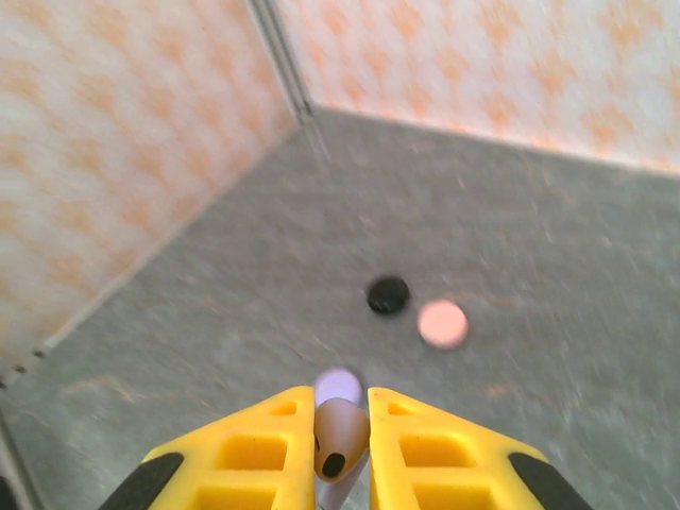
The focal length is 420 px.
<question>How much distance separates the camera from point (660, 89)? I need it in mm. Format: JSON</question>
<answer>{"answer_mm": 458}</answer>
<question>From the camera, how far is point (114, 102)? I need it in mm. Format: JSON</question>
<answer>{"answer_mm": 633}</answer>
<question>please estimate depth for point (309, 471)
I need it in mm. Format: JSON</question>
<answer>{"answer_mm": 60}</answer>
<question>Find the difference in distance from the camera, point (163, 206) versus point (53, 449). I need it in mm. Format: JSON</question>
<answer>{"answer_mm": 267}</answer>
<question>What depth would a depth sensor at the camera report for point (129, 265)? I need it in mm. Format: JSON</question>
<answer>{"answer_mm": 739}</answer>
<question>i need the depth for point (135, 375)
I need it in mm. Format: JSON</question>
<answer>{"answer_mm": 520}</answer>
